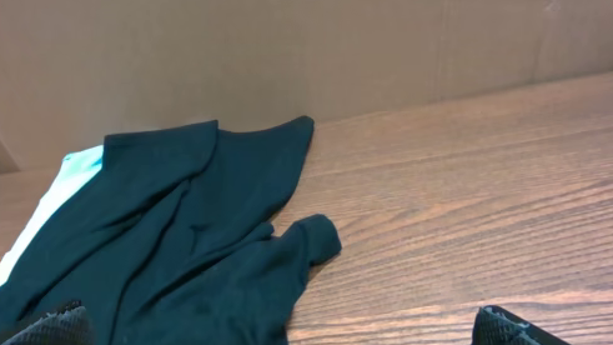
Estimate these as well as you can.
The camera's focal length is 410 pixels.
Q1. Point to a brown cardboard wall, then give the depth in m.
A1. 257,26, 0.533 meters

Q2. Estimate depth: the spot at 144,303. Report lengths in m.
A2. 0.275 meters

